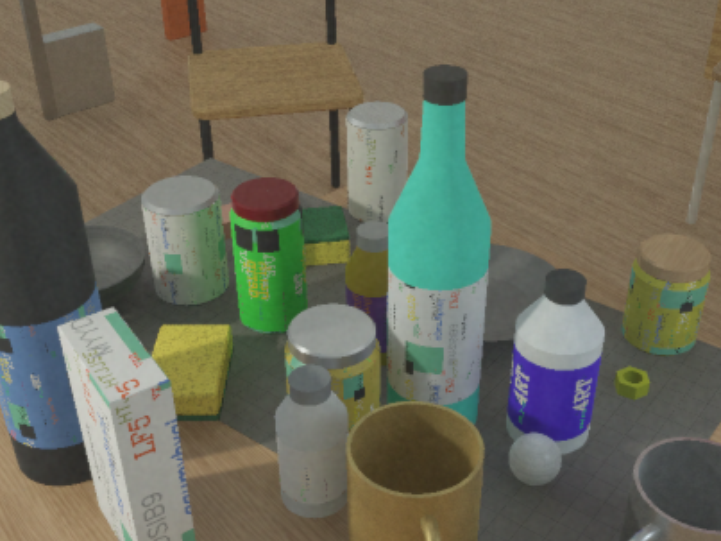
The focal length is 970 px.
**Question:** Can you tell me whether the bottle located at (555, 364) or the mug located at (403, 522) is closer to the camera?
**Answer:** mug

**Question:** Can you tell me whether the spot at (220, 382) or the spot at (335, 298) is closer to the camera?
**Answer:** spot at (220, 382)

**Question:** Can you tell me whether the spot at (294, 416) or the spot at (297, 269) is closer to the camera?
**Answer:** spot at (294, 416)

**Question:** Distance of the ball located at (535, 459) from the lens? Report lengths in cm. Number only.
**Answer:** 72.3

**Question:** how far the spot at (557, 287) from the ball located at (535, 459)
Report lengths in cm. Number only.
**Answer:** 13.0

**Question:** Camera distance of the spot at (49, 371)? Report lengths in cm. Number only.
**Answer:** 69.1

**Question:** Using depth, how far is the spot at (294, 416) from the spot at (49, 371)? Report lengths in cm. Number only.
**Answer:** 18.0

